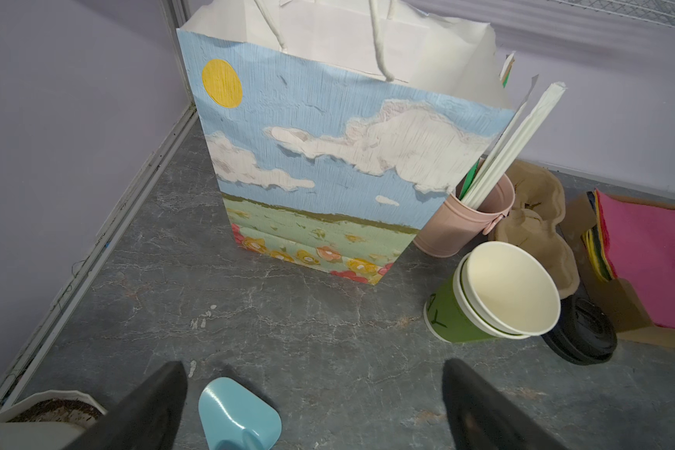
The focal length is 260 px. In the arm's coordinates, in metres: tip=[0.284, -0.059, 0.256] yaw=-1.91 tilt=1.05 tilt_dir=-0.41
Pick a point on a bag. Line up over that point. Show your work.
Bag: at (354, 105)
Where the gripper would land: (282, 401)
Error right in the picture ≈ 0.031 m
Error up in the picture ≈ 0.143 m
Picture right, in the arm's axes = (cos(yaw), sin(yaw)) = (cos(-1.91), sin(-1.91)) = (-0.333, -0.943)
Picture up, in the arm's axes = (-sin(yaw), cos(yaw)) = (0.943, -0.333)
Move = error right * picture right + error up * picture up = 0.031 * (-0.333, -0.943) + 0.143 * (0.943, -0.333) = (0.125, -0.077) m
Goal = tip + move = (0.284, -0.059) + (0.125, -0.077) = (0.409, -0.136) m
Distance to move = sqrt(0.125^2 + (-0.077)^2) = 0.147 m
Lined up before moving (within 0.02 m)? 0.147 >= 0.02, so no
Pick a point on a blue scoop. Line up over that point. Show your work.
Blue scoop: at (240, 421)
Where the gripper would land: (282, 401)
Error right in the picture ≈ -0.045 m
Error up in the picture ≈ -0.017 m
Picture right, in the arm's axes = (cos(yaw), sin(yaw)) = (cos(-1.91), sin(-1.91)) = (-0.333, -0.943)
Picture up, in the arm's axes = (-sin(yaw), cos(yaw)) = (0.943, -0.333)
Move = error right * picture right + error up * picture up = -0.045 * (-0.333, -0.943) + (-0.017) * (0.943, -0.333) = (-0.001, 0.048) m
Goal = tip + move = (0.284, -0.059) + (-0.001, 0.048) = (0.283, -0.011) m
Distance to move = sqrt((-0.001)^2 + 0.048^2) = 0.048 m
Lined up before moving (within 0.02 m)? 0.048 >= 0.02, so no
